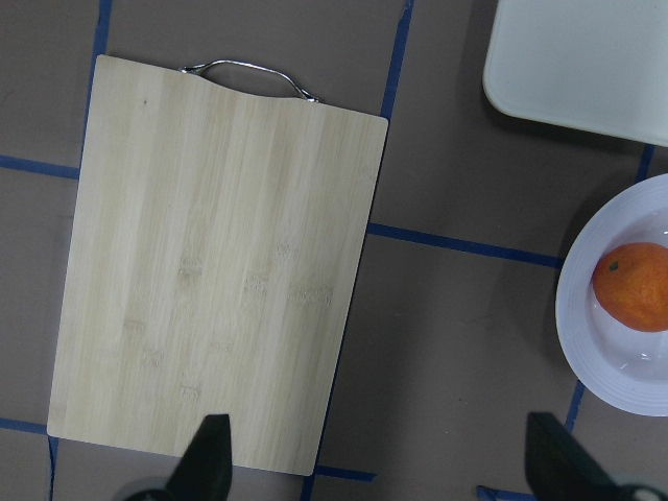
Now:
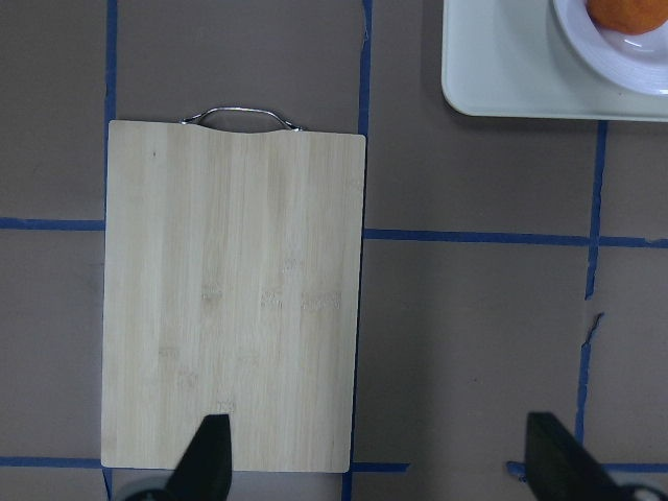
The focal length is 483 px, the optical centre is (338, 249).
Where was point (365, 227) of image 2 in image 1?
[371, 221]
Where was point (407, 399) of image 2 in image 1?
[385, 409]
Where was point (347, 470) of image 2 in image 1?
[310, 473]
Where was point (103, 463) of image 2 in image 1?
[49, 432]
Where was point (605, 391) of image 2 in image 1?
[591, 430]
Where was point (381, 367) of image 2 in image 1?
[363, 373]
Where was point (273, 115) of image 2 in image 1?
[288, 79]
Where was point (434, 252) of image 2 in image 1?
[441, 260]
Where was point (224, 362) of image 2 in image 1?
[195, 345]
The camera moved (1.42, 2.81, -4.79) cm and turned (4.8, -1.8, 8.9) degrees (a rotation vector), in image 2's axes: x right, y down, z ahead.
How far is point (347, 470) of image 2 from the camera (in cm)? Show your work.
Same point in image 1: (310, 473)
Lens distortion: small
With the camera's turn undone = (310, 473) rotated by (-4.8, 1.8, -8.9) degrees = (364, 525)
Parallax in y = 525 - 470 = 55 px
Pixels from centre = 525 - 249 = 276 px
Depth = (focal length * move down - pixels from centre * move ahead) / parallax = (483 * 2.81 - 276 * (-4.79)) / 55 = (1357.23 - (-1322.04)) / 55 = 2679.27 / 55 = 48.7 cm
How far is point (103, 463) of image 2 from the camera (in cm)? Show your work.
Same point in image 1: (49, 432)
Lens distortion: small
With the camera's turn undone = (49, 432) rotated by (-4.8, 1.8, -8.9) degrees = (94, 519)
Parallax in y = 519 - 463 = 56 px
Pixels from centre = 519 - 249 = 270 px
Depth = (focal length * move down - pixels from centre * move ahead) / parallax = (483 * 2.81 - 270 * (-4.79)) / 56 = (1357.23 - (-1293.3)) / 56 = 2650.53 / 56 = 47.3 cm
